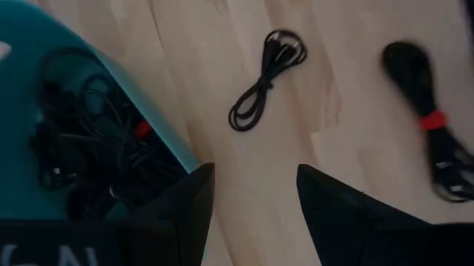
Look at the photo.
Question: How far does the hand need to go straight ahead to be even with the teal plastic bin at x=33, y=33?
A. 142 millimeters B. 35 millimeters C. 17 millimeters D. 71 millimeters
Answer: A

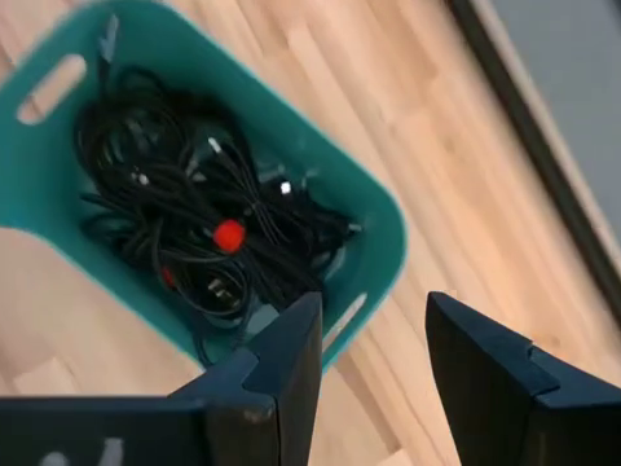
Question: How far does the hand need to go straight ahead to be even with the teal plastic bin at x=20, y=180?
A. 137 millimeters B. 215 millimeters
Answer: B

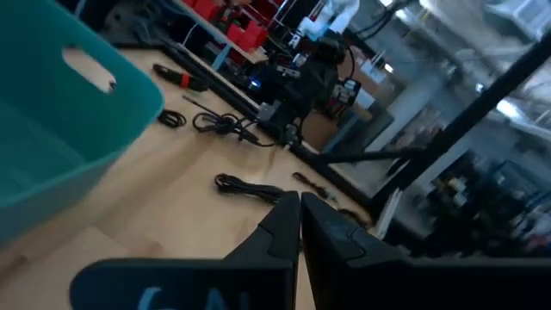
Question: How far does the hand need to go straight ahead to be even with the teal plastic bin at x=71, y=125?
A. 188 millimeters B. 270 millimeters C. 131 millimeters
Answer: A

